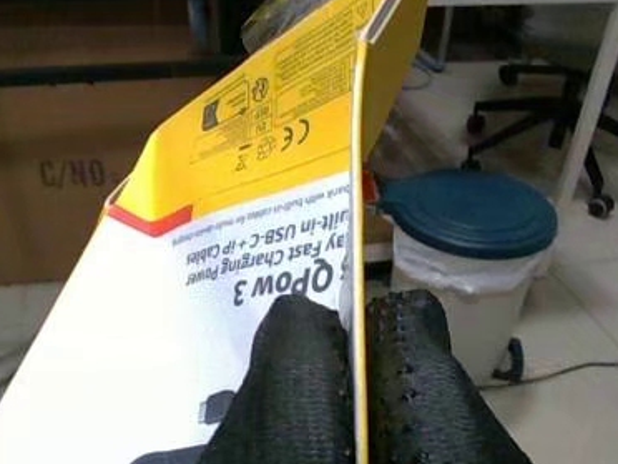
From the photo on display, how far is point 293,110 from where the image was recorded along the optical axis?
14.3 cm

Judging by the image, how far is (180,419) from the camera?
0.413ft

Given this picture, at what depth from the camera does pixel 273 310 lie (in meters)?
0.09

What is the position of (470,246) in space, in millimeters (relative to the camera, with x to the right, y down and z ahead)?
(236, 22, 985)

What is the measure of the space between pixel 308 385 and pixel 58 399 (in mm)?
79

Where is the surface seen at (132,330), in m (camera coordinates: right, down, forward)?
(-0.038, 0.021, 0.143)

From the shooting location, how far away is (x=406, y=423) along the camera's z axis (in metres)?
0.07

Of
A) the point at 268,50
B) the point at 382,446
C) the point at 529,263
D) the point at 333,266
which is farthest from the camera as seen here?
the point at 529,263

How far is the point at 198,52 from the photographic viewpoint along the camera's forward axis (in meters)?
1.12

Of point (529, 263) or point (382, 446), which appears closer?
point (382, 446)

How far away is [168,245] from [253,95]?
0.04m

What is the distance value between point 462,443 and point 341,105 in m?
0.08

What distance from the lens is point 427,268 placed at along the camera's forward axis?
3.384 ft

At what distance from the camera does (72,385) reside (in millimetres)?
131

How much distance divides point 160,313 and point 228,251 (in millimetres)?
22

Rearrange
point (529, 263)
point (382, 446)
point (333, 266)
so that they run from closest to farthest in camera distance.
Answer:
1. point (382, 446)
2. point (333, 266)
3. point (529, 263)

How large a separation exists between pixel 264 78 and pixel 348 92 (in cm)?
3.2

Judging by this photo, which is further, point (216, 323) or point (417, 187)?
point (417, 187)

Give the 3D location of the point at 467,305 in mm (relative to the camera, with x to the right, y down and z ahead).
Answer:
(244, 113, 1037)

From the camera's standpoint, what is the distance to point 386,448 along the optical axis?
0.06m

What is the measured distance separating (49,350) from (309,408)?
90 millimetres

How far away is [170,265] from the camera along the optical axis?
6.04 inches

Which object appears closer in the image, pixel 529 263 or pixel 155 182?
pixel 155 182
